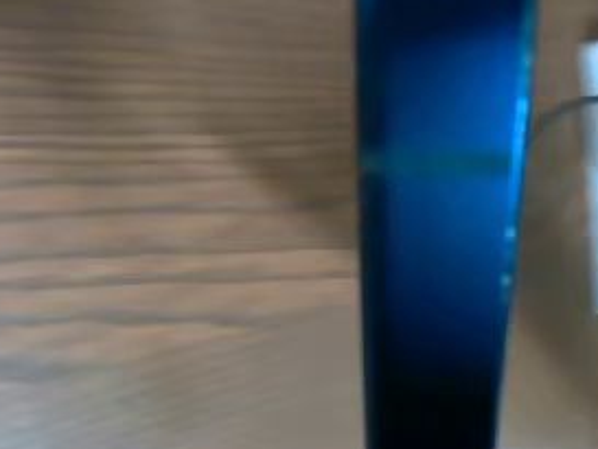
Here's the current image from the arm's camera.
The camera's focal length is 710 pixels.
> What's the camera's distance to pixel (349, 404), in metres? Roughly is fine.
0.38 metres
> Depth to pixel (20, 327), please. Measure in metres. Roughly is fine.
0.29 metres
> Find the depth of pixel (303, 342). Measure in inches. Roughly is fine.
14 inches
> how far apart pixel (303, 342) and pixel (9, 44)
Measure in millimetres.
181 millimetres
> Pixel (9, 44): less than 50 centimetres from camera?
yes
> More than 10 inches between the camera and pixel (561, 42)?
yes
